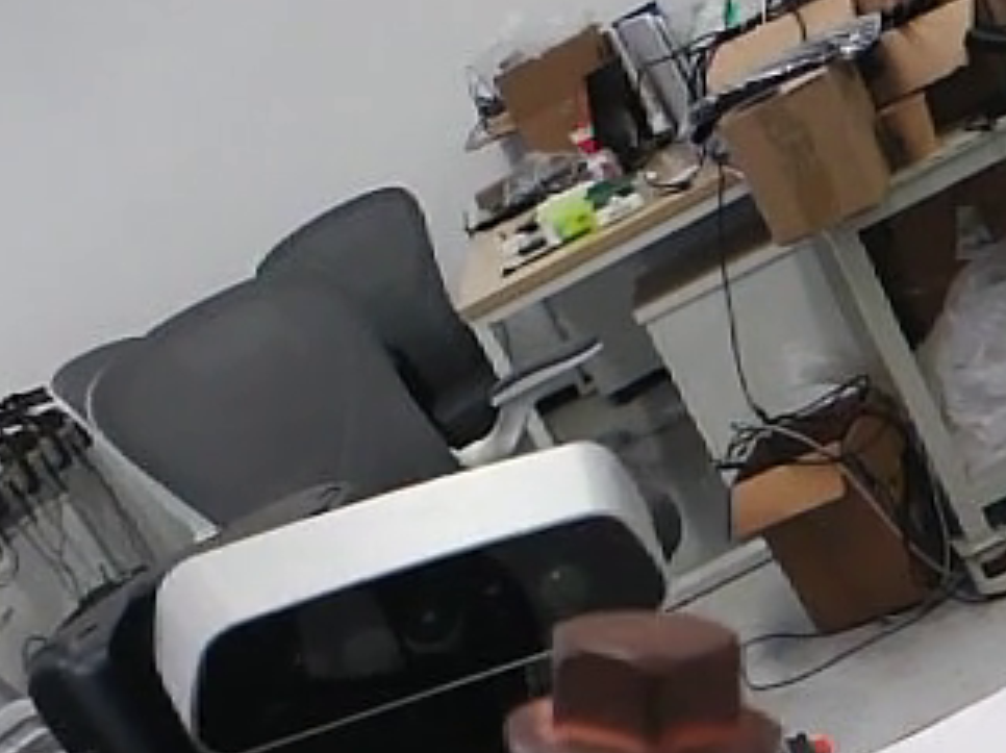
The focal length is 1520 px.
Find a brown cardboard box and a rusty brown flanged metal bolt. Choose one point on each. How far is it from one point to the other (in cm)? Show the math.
Brown cardboard box: at (804, 148), depth ≈ 209.1 cm
Rusty brown flanged metal bolt: at (645, 732), depth ≈ 10.5 cm
Difference across the image ≈ 52.3 cm
Depth difference = 209.1 − 10.5 = 198.6 cm
Distance = √(difference across the image² + depth difference²) = √(52.3² + 198.6²) = 205.4 cm
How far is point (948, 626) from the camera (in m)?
2.289
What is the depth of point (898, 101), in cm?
218.8
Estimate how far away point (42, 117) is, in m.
3.575
